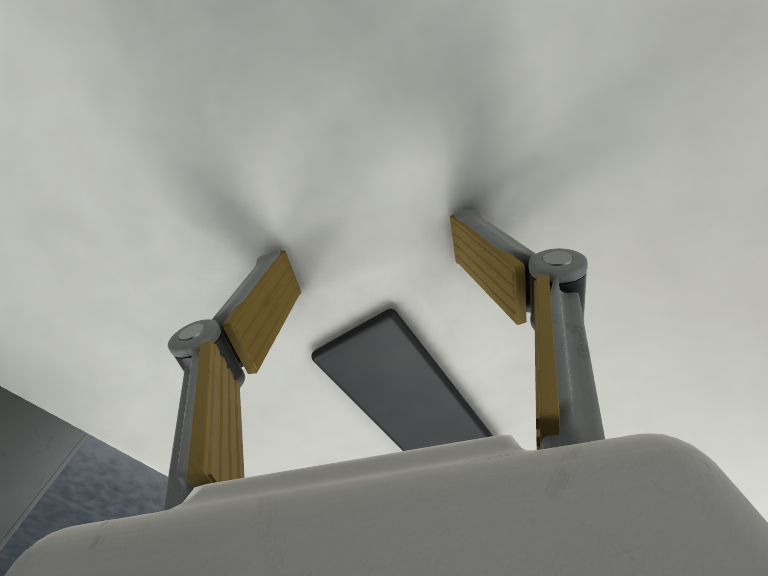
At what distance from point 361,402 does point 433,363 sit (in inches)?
1.93

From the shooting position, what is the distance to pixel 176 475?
0.291 feet

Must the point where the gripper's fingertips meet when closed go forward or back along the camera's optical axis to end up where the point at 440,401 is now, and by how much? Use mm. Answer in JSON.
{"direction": "forward", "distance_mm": 51}

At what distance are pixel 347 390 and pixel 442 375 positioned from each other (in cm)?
5.5

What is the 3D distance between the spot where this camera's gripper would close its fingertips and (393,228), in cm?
2.0

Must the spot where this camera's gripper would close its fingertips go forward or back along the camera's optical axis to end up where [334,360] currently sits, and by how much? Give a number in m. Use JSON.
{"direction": "forward", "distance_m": 0.033}

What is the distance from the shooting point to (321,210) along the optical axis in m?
0.172

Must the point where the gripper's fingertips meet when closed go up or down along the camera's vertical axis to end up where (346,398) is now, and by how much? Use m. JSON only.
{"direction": "down", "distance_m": 0.077}

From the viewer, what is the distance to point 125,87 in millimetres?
145

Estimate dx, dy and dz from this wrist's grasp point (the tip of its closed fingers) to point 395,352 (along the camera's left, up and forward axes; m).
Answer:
(-0.011, -0.044, 0.032)

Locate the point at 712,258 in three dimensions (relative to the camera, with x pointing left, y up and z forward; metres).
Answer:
(-0.162, 0.015, 0.188)

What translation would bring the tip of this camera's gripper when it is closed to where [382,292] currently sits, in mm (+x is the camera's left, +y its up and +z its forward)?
(-4, -12, 22)

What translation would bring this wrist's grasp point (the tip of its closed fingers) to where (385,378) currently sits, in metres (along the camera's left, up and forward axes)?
(-0.005, -0.060, 0.041)

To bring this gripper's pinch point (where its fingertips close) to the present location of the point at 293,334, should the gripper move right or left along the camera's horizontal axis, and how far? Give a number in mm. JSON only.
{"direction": "left", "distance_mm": 44}

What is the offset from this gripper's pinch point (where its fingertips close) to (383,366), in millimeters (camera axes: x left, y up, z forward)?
(-4, -53, 36)

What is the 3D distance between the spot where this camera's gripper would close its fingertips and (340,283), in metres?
0.026

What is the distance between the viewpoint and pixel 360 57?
142 millimetres

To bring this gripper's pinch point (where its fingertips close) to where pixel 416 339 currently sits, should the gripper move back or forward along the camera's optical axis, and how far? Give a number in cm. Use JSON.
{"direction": "forward", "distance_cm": 3.1}

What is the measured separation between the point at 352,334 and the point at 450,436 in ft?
0.323

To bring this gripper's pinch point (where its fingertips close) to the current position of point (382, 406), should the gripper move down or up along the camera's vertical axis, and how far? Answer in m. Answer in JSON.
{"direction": "down", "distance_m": 0.079}
